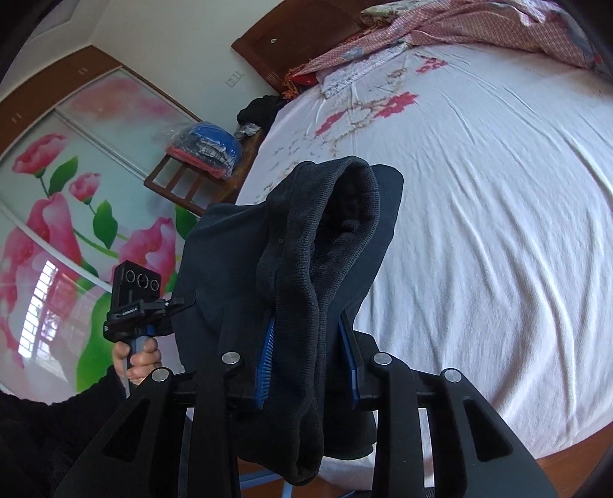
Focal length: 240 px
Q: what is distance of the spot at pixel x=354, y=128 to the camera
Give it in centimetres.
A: Approximately 48.1 cm.
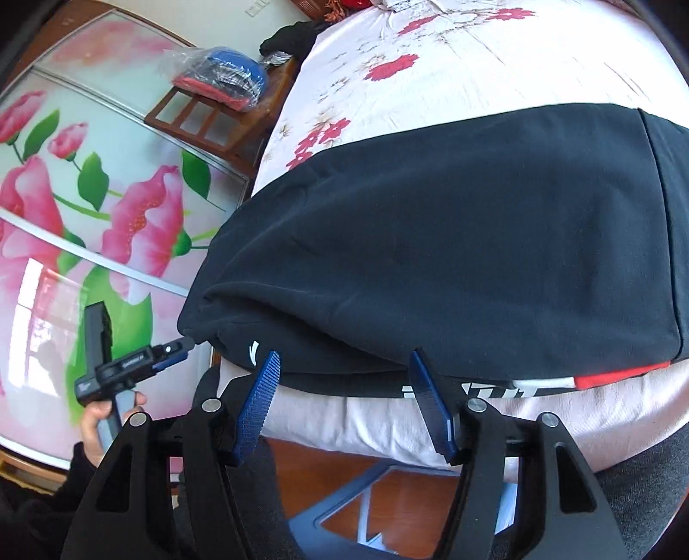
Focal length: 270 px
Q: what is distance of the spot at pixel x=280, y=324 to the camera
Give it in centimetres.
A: Approximately 22.7 cm.
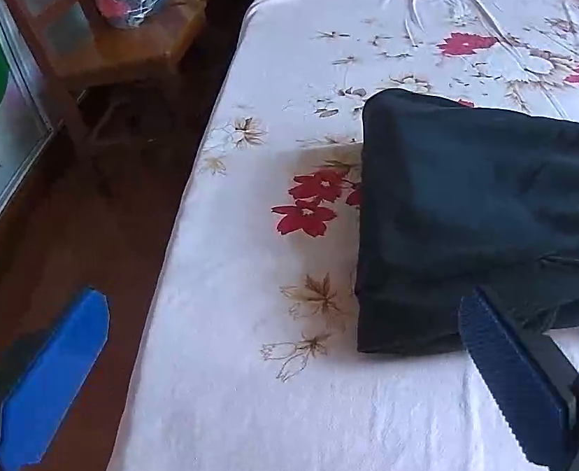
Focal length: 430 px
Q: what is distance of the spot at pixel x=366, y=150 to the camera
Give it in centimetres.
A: Approximately 37.9 cm.
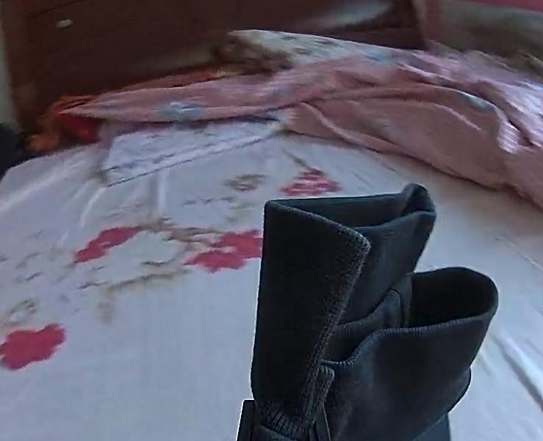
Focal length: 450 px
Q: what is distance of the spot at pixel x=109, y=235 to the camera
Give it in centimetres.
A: Approximately 72.5 cm.
